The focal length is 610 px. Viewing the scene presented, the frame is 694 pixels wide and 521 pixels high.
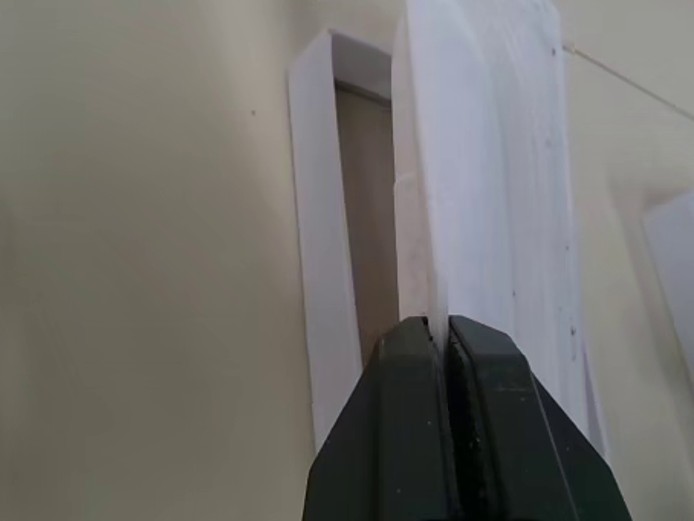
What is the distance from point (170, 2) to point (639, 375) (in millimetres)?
221

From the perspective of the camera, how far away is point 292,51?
0.617ft

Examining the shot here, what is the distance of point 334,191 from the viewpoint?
0.158 meters

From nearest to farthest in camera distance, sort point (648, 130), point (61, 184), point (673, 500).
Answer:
point (61, 184)
point (673, 500)
point (648, 130)

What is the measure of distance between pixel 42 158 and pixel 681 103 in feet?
1.188

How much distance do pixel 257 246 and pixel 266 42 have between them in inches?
2.62

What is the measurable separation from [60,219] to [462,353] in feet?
0.316

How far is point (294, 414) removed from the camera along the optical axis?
148 mm

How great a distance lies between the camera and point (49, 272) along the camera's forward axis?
0.418ft

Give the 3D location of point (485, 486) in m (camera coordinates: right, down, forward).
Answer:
(0.014, 0.023, 0.060)

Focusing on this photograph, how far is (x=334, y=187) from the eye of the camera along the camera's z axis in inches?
6.24

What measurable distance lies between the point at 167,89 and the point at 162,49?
0.012 meters

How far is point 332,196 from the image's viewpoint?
0.519ft

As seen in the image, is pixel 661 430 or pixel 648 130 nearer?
pixel 661 430

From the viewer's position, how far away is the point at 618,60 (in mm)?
327

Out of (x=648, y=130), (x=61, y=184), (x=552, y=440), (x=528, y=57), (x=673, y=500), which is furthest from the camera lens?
(x=648, y=130)

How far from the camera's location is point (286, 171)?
0.563 ft

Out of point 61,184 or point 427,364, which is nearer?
point 427,364

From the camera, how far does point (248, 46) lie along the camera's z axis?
0.588 feet

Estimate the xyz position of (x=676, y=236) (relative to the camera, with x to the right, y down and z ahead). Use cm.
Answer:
(15.4, -1.2, 27.3)

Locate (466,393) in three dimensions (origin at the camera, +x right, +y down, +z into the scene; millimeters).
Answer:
(15, 16, 72)

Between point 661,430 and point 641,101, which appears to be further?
point 641,101

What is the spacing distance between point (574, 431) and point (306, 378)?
0.306ft
